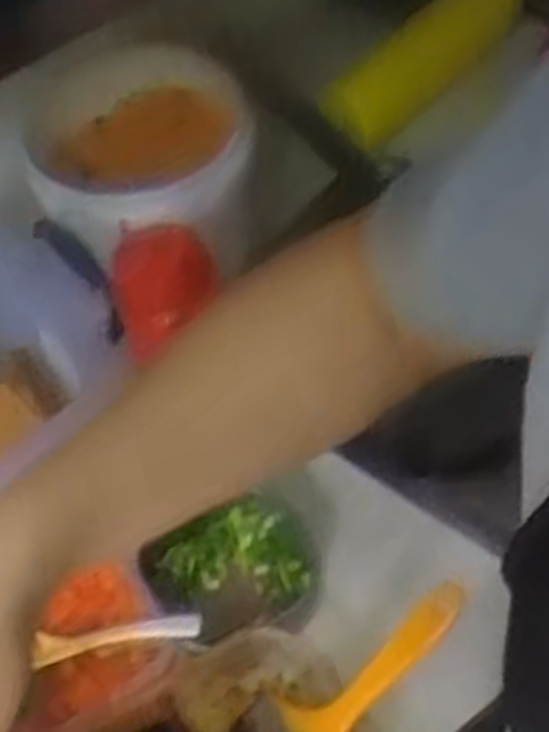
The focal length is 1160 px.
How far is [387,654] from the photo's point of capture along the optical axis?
67.6 centimetres

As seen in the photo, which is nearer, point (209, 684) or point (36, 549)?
point (36, 549)

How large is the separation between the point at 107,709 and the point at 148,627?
57mm

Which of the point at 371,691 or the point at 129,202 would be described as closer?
the point at 371,691

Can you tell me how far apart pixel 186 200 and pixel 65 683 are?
348 millimetres

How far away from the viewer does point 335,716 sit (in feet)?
2.259

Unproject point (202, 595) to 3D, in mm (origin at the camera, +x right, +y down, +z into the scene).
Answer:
(-51, 164, 824)

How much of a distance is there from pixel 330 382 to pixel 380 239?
0.194 ft

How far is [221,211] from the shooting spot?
88.3 centimetres

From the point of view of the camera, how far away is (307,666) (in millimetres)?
741

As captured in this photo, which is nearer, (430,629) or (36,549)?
(36,549)

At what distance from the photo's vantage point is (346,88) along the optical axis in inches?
42.83

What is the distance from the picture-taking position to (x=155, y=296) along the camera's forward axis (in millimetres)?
705

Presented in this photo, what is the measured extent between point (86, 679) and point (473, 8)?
0.701 metres

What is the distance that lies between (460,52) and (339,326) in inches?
27.95

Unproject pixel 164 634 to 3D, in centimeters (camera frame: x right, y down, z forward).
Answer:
(-7.0, 17.1, 73.4)

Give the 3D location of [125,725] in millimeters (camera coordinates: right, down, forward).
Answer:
(-95, 229, 733)

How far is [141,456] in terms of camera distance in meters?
0.419

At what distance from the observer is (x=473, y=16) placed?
1.083 meters

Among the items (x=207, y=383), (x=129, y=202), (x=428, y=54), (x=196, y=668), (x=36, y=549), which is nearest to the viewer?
(x=36, y=549)

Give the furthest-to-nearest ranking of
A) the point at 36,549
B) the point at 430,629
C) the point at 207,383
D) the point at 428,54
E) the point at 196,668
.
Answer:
the point at 428,54 → the point at 196,668 → the point at 430,629 → the point at 207,383 → the point at 36,549

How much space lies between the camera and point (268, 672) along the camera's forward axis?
2.516 feet

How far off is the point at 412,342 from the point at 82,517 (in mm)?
152
